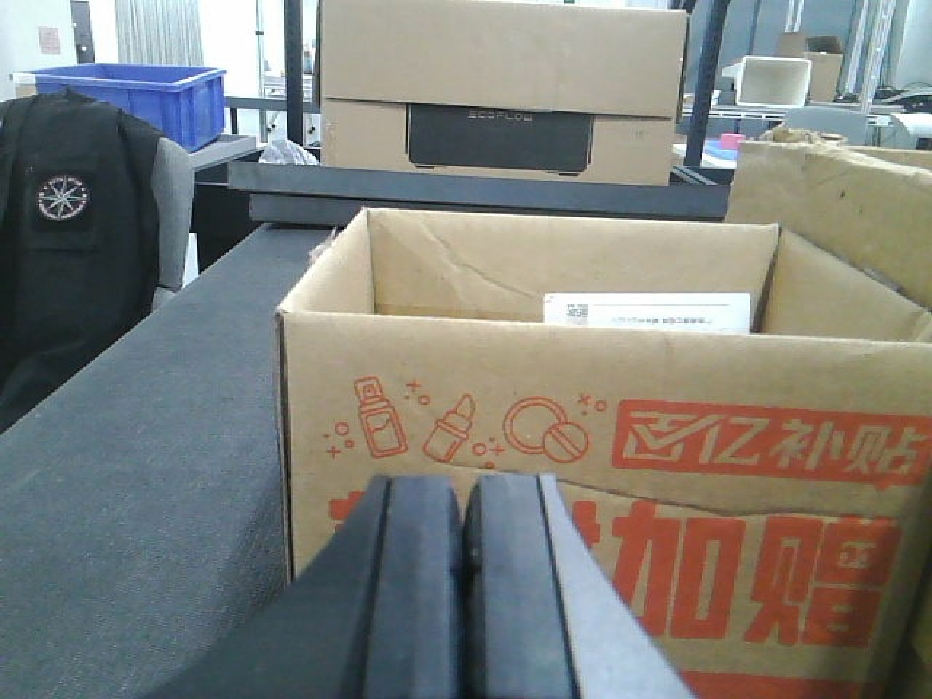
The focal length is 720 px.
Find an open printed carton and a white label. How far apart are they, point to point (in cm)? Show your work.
Open printed carton: at (603, 479), depth: about 21.2 cm
White label: at (650, 310), depth: about 35.6 cm
Offset in the image plane: about 7.4 cm
Depth offset = 35.6 - 21.2 = 14.4 cm
Distance = sqrt(offset in the image plane^2 + depth offset^2) = sqrt(7.4^2 + 14.4^2) = 16.2 cm
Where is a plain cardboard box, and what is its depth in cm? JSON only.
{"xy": [830, 203], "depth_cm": 32.2}
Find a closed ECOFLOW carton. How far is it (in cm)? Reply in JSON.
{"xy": [503, 88], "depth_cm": 94.1}
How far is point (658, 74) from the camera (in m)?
0.933
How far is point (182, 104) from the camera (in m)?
1.376
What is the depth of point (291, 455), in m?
0.218
